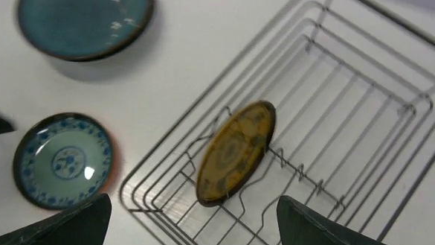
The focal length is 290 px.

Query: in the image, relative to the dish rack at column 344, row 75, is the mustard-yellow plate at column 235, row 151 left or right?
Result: Left
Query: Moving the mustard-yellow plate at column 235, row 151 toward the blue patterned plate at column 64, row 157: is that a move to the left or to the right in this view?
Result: Left
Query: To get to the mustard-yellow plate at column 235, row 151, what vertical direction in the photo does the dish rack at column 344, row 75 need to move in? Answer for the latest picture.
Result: Down
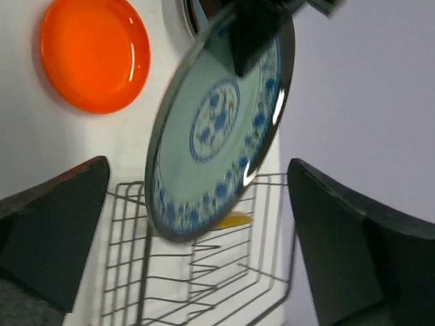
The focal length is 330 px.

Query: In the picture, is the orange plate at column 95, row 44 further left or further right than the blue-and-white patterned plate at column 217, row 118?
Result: Left
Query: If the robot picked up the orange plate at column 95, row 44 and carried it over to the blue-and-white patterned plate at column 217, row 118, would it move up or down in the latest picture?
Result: Down
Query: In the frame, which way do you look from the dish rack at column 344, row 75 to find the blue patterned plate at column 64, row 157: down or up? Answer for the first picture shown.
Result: Down
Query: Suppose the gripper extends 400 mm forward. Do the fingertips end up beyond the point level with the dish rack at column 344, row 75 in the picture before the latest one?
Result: Yes
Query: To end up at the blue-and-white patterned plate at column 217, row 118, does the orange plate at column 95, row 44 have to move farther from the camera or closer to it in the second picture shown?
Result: Closer
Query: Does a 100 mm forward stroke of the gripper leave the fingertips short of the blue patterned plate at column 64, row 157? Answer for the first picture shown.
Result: Yes
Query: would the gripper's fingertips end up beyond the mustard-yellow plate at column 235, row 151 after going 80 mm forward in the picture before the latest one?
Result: No
